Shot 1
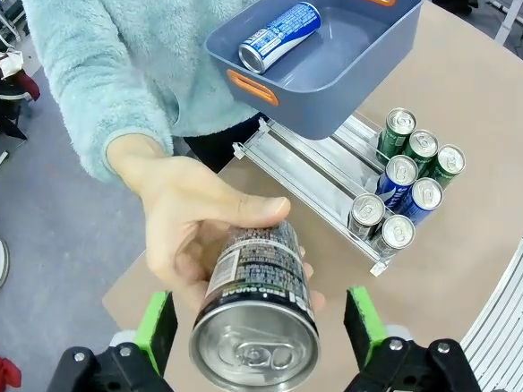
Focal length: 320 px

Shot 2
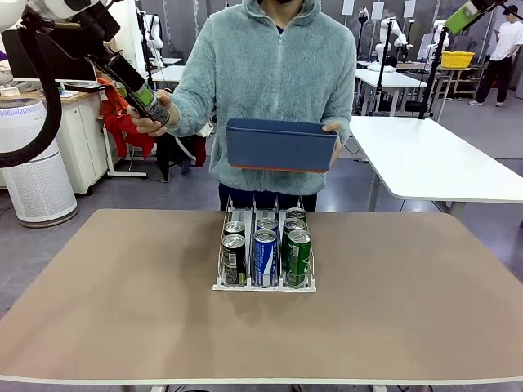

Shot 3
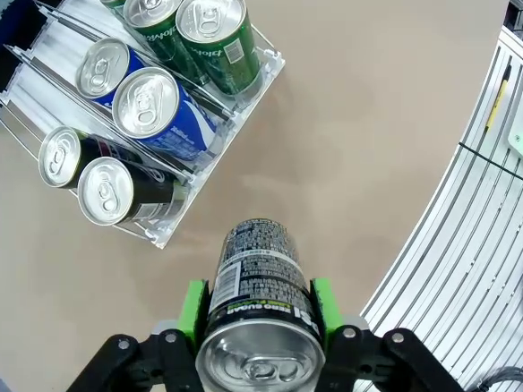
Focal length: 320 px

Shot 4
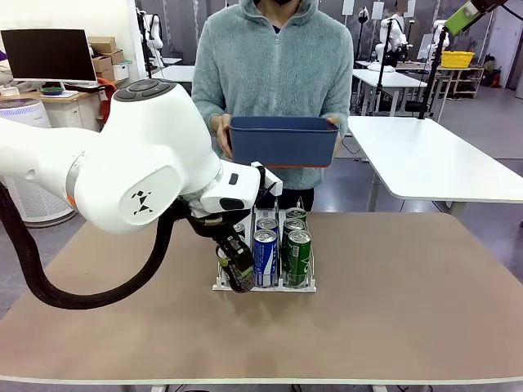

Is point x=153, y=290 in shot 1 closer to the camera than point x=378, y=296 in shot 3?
No
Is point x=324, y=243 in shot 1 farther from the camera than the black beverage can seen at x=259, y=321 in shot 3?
Yes
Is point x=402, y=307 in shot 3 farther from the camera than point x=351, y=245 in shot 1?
No
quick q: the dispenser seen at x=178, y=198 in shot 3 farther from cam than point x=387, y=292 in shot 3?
No
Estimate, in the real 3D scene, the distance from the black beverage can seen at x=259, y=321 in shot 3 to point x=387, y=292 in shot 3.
Approximately 41.2 cm
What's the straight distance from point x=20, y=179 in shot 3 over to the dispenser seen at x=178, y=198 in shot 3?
Approximately 26.8 cm
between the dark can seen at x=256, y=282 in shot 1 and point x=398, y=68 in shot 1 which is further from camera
Point x=398, y=68 in shot 1
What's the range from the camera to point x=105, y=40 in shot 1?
Approximately 36.1 cm
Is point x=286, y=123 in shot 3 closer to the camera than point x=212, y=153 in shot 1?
Yes
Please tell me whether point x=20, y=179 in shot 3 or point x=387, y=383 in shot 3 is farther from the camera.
Point x=20, y=179 in shot 3
